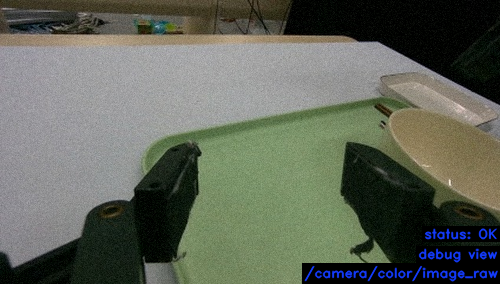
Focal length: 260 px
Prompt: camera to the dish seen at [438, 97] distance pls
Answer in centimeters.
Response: 46.5

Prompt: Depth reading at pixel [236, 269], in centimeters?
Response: 16.9

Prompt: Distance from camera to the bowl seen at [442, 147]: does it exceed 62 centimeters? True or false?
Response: false

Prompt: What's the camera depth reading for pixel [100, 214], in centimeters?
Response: 6.3

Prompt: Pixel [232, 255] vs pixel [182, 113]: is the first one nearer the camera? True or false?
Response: true

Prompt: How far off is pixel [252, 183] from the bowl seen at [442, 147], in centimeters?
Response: 20.1

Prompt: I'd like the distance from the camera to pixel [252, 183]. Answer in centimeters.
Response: 22.6

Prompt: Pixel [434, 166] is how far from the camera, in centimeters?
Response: 26.8

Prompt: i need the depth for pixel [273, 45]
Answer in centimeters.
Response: 50.3

